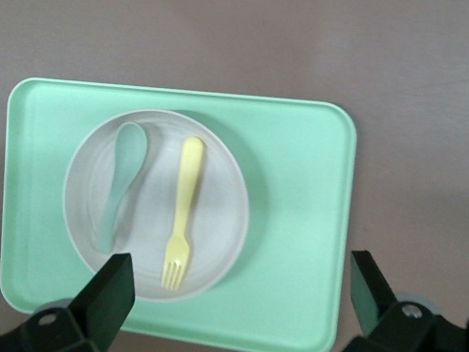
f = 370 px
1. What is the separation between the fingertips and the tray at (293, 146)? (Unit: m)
0.220 metres
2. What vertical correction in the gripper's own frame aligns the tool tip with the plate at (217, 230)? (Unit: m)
0.078 metres down
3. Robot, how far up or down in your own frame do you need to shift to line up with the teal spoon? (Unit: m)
0.017 metres up
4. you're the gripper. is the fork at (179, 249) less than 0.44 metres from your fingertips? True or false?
true
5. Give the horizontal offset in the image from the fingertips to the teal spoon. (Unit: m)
0.126 metres to the left
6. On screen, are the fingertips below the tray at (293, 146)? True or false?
true
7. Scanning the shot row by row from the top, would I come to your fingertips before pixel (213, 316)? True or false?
true
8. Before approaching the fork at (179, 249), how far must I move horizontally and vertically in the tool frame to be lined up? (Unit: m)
0.080 metres to the left / 0.098 metres down
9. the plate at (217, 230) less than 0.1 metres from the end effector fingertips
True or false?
false
